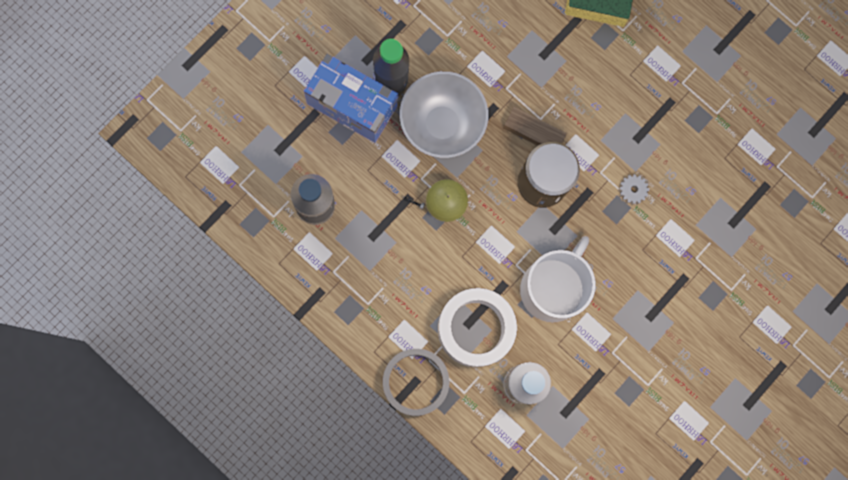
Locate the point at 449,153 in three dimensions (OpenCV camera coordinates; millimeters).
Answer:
(37, -124, 1604)

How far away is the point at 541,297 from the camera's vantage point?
1.60 meters

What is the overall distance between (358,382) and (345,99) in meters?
1.04

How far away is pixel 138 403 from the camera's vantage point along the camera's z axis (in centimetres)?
232.5

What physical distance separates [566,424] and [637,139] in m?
0.43

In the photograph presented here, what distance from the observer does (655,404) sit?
1.59m

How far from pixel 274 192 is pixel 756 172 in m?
0.71

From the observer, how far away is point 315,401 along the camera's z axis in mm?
2460

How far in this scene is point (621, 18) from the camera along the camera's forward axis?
1.64m

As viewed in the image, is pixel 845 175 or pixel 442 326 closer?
pixel 442 326

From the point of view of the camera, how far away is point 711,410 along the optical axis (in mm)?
1589

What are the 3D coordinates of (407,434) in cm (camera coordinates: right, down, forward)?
(-3.6, 42.8, 245.6)

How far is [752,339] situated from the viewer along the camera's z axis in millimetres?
1606

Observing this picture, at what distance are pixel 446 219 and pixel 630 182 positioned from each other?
275 mm

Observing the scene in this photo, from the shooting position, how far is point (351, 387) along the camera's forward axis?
2.47 meters

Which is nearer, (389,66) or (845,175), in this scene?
(389,66)
